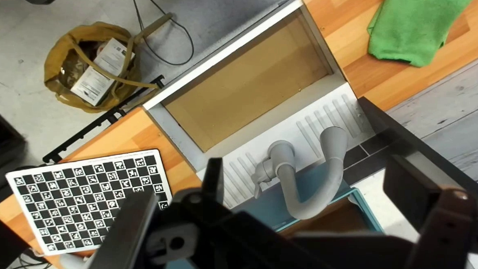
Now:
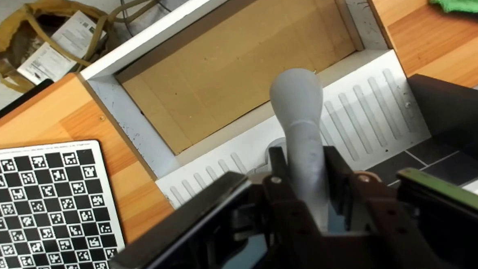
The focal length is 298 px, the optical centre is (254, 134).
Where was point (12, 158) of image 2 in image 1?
[101, 164]
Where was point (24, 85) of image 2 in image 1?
[74, 100]
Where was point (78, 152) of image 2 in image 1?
[145, 157]
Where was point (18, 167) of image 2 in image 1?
[106, 169]
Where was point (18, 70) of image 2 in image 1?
[71, 90]
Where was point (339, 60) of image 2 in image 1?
[317, 80]
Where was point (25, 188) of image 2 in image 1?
[110, 182]
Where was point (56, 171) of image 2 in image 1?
[131, 171]
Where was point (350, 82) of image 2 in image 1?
[321, 103]
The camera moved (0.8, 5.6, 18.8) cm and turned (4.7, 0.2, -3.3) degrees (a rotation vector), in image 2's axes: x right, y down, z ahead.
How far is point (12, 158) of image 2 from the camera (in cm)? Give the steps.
Match in image 1: (101, 164)
Lens distortion: small
Without the rotation = (101, 164) rotated by (-4.7, -0.2, 3.3) degrees = (96, 180)
Shift in x = 96 - 12 = 84 px
Pixels from centre = 96 - 254 = -158 px
Depth = (focal length * move right - pixels from centre * move ahead) / shift = (298 * 0.8 - (-158) * 18.8) / 84 = (238.4 - (-2970.4)) / 84 = 3208.8 / 84 = 38.2 cm
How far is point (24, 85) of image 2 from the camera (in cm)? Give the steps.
Match in image 1: (74, 100)
Lens distortion: small
Without the rotation = (74, 100) rotated by (-4.7, -0.2, 3.3) degrees = (75, 114)
Shift in x = 75 - 24 = 51 px
Pixels from centre = 75 - 254 = -179 px
Depth = (focal length * move right - pixels from centre * move ahead) / shift = (298 * 0.8 - (-179) * 18.8) / 51 = (238.4 - (-3365.2)) / 51 = 3603.6 / 51 = 70.7 cm
